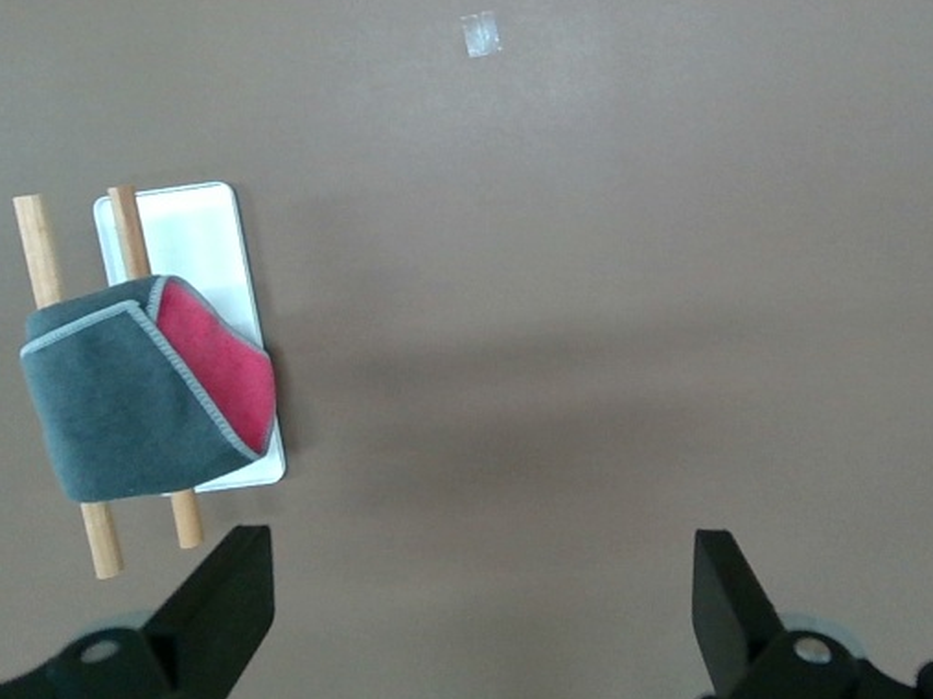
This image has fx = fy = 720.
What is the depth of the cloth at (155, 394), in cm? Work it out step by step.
Real size: about 13.7 cm
Opposite edges: (121, 283), (184, 487)
Apparent size = sqrt((184 - 121)^2 + (487 - 283)^2) = 214 px
Depth = focal length * real size / apparent size = 720 * 13.7 / 214 = 46.1 cm
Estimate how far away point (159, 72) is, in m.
0.537
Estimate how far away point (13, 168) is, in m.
0.545
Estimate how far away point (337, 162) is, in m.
0.545
